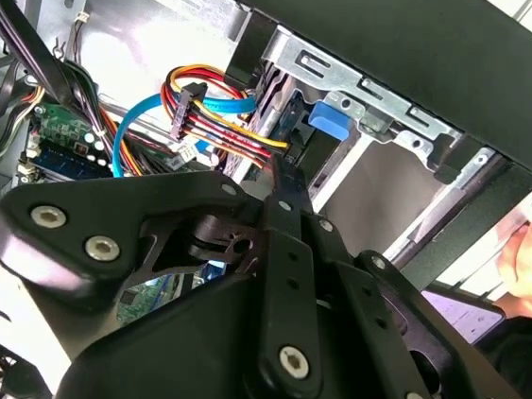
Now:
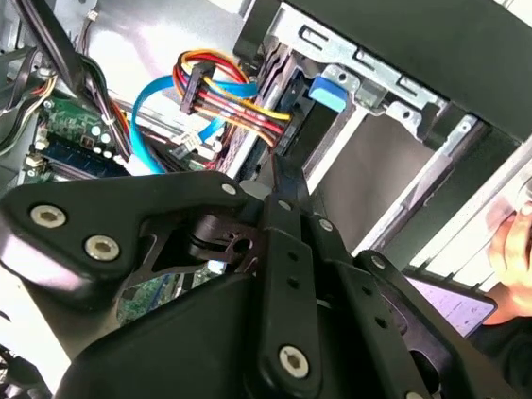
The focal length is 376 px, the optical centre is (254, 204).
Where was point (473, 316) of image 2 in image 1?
[480, 325]
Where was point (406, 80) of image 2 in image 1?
[417, 110]
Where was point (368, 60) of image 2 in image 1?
[375, 89]
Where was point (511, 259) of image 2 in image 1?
[522, 272]
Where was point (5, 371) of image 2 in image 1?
[1, 379]
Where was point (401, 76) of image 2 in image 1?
[411, 105]
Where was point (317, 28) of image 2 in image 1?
[317, 54]
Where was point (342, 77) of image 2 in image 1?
[346, 103]
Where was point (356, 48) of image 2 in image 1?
[361, 76]
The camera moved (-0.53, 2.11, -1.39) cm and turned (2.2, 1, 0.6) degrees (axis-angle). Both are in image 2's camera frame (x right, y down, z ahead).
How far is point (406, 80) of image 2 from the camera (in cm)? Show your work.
Match in image 1: (417, 110)
Lens distortion: small
With the camera's turn undone = (417, 110) rotated by (-2.2, -1, -0.6) degrees = (407, 124)
Parallax in y = 124 - 80 = 44 px
Pixels from centre = 124 - 204 = -80 px
Depth = (focal length * move down - pixels from centre * move ahead) / parallax = (376 * 2.11 - (-80) * (-1.39)) / 44 = (793.36 - 111.2) / 44 = 682.16 / 44 = 15.5 cm
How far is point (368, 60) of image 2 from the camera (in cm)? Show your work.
Match in image 1: (375, 89)
Lens distortion: small
With the camera's turn undone = (375, 89) rotated by (-2.2, -1, -0.6) degrees = (365, 104)
Parallax in y = 104 - 60 = 44 px
Pixels from centre = 104 - 204 = -100 px
Depth = (focal length * move down - pixels from centre * move ahead) / parallax = (376 * 2.11 - (-100) * (-1.39)) / 44 = (793.36 - 139) / 44 = 654.36 / 44 = 14.9 cm
